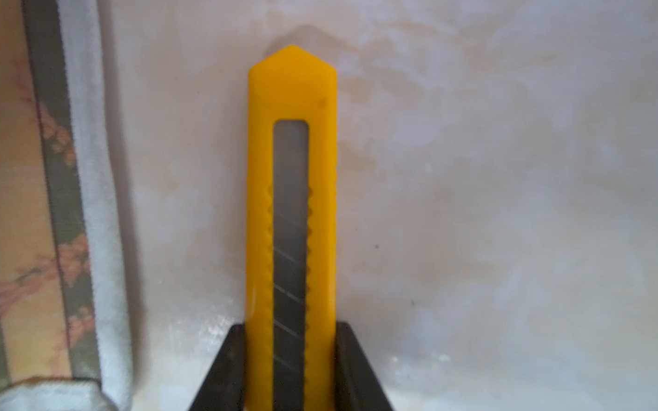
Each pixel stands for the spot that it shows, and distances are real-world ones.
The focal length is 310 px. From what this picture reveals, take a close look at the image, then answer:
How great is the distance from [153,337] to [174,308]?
0.013 meters

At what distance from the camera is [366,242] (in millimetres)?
97

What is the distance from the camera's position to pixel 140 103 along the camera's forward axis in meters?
0.086

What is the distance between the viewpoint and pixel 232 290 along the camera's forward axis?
3.91 inches

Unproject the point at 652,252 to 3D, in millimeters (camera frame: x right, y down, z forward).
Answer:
(88, 11, 101)

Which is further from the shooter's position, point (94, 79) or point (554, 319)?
point (554, 319)

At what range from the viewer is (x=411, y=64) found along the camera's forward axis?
88 mm

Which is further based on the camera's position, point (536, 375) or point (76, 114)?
point (536, 375)

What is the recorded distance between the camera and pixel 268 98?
0.261 ft

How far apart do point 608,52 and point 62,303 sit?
175 millimetres

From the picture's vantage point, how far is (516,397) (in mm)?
108

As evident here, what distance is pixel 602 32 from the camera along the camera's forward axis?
8.8 cm

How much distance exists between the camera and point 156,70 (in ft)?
0.277

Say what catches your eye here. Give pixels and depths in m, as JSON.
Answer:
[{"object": "yellow art knife", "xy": [292, 191], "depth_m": 0.086}, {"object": "pouch", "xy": [91, 191], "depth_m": 0.089}]

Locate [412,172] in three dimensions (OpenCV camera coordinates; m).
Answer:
(0.024, -0.009, 0.094)

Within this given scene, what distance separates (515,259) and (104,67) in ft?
0.437
